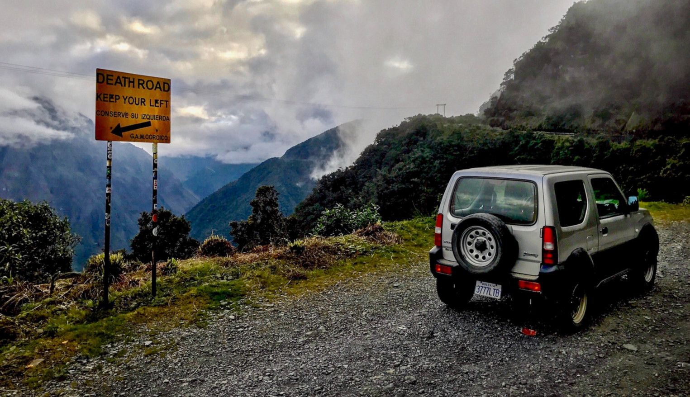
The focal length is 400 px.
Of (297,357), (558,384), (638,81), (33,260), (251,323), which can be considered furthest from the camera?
(638,81)

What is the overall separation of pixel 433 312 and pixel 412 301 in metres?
0.52

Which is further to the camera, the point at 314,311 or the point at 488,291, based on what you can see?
the point at 314,311

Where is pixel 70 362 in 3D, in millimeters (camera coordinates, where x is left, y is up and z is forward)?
(2917, -1745, 4211)

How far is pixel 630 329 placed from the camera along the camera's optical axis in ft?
15.8

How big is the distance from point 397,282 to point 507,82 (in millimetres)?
60867

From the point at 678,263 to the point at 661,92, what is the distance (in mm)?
40103

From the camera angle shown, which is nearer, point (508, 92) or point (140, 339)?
point (140, 339)

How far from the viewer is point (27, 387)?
12.2 feet

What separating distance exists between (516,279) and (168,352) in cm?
402

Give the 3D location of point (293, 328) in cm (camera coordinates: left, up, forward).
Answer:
(67, -168, 514)

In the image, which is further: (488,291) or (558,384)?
(488,291)

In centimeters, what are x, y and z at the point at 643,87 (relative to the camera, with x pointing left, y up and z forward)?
(-3069, 1146, 4069)

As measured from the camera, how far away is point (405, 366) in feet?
13.3

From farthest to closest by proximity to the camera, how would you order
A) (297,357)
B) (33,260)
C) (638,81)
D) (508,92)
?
(508,92), (638,81), (33,260), (297,357)

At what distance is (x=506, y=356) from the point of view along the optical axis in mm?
4211

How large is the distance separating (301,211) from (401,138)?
1527 cm

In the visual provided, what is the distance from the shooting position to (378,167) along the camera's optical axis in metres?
46.4

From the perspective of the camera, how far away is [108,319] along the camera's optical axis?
204 inches

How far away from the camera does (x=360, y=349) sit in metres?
4.45

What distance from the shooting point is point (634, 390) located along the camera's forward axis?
350 cm

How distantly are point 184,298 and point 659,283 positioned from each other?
7660 mm

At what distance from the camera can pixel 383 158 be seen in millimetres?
47688
